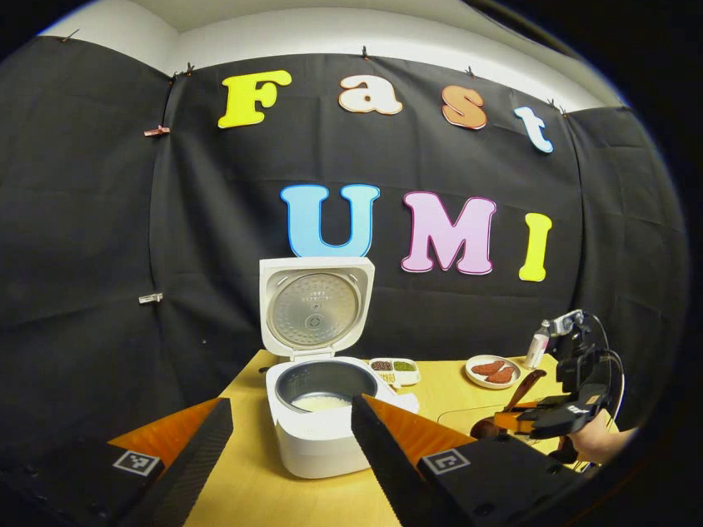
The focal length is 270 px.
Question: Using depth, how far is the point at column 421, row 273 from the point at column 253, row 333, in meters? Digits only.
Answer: 0.645

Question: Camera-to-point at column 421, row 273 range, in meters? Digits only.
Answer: 0.885

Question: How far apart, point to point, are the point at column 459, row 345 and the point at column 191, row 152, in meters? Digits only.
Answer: 1.262

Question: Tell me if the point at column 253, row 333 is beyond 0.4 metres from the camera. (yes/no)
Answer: Yes.

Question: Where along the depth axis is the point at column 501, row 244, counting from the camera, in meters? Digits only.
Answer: 0.842

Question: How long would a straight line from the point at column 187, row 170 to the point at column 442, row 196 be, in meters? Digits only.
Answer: 0.905

